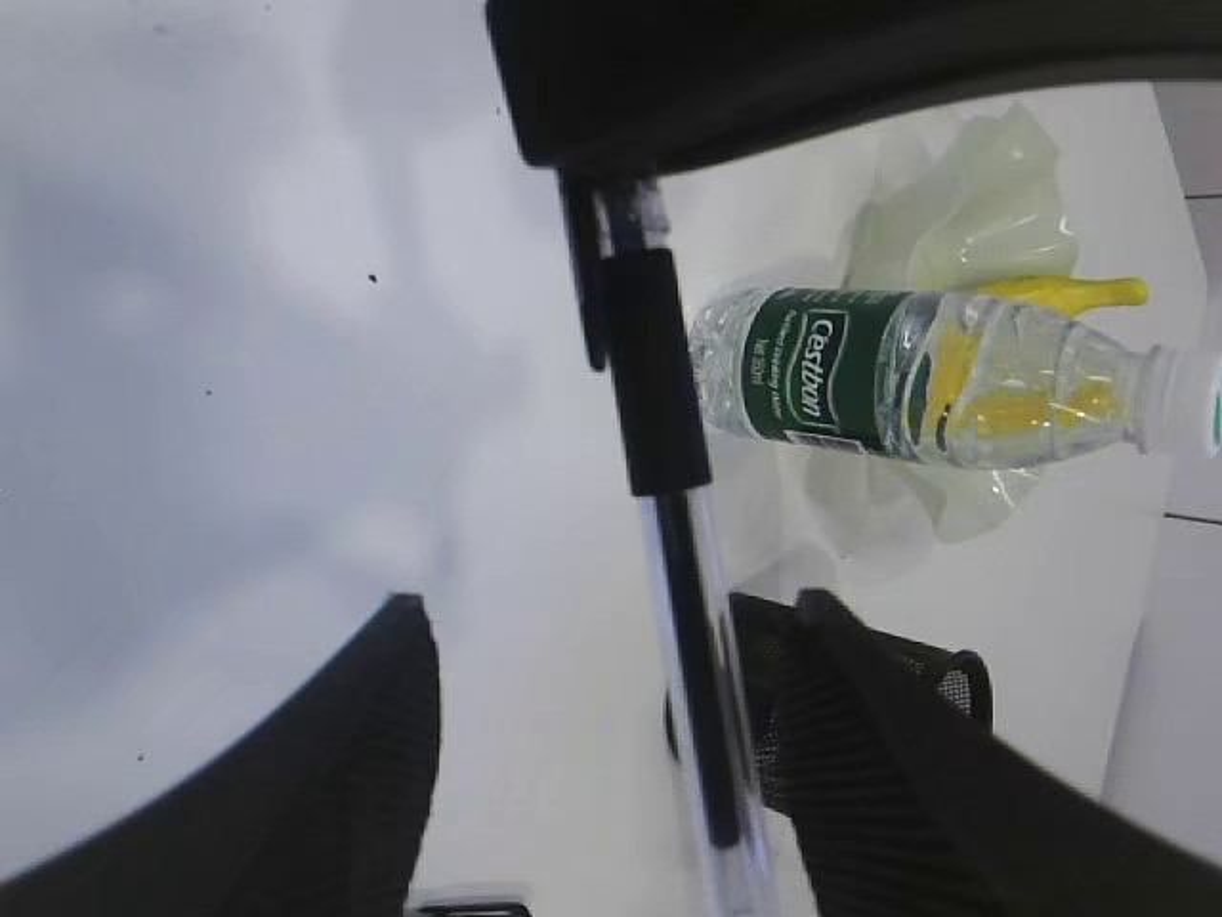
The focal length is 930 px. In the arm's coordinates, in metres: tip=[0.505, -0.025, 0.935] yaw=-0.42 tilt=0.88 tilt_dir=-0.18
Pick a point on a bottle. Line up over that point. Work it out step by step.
Bottle: pixel (965, 381)
Going straight down, the gripper lands at: (84, 432)
Gap right in the picture: about 0.223 m
Gap up in the picture: about -0.007 m, after correcting for the viewing angle (in raw pixels, the point is above the landing spot)
Picture right, in the arm's axes = (cos(yaw), sin(yaw)) = (cos(-0.42), sin(-0.42)) = (0.913, -0.408)
Picture up, in the arm's axes = (-sin(yaw), cos(yaw)) = (0.408, 0.913)
Move = gap right * picture right + gap up * picture up = 0.223 * (0.913, -0.408) + (-0.007) * (0.408, 0.913) = (0.201, -0.097) m
Goal = tip + move = (0.505, -0.025) + (0.201, -0.097) = (0.706, -0.122) m
Distance to move = sqrt(0.201^2 + (-0.097)^2) = 0.223 m
Lined up before moving (within 0.02 m)? 0.223 >= 0.02, so no
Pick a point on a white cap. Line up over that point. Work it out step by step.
White cap: pixel (1180, 419)
Going straight down, the gripper lands at: (84, 432)
Gap right in the picture: about 0.229 m
Gap up in the picture: about -0.012 m
Picture right, in the arm's axes = (cos(yaw), sin(yaw)) = (cos(-0.42), sin(-0.42)) = (0.913, -0.408)
Picture up, in the arm's axes = (-sin(yaw), cos(yaw)) = (0.408, 0.913)
Move = gap right * picture right + gap up * picture up = 0.229 * (0.913, -0.408) + (-0.012) * (0.408, 0.913) = (0.204, -0.104) m
Goal = tip + move = (0.505, -0.025) + (0.204, -0.104) = (0.709, -0.129) m
Distance to move = sqrt(0.204^2 + (-0.104)^2) = 0.229 m
Lined up before moving (within 0.02 m)? 0.229 >= 0.02, so no
